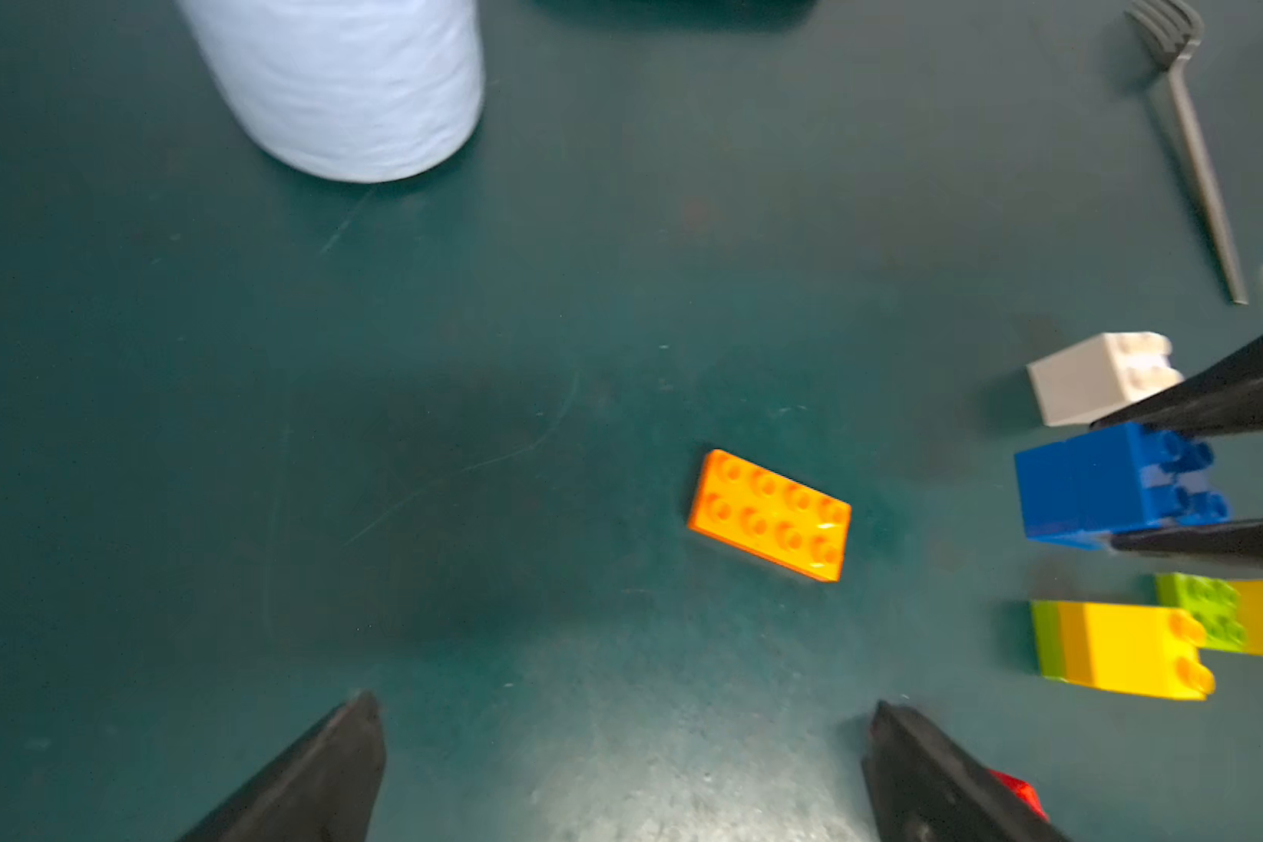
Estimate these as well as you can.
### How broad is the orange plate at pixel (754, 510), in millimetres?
32 mm

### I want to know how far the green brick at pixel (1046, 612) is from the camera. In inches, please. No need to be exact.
9 in

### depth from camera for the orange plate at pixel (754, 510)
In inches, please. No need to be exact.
8 in

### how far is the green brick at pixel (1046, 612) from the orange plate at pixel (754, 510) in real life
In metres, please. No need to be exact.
0.14 m

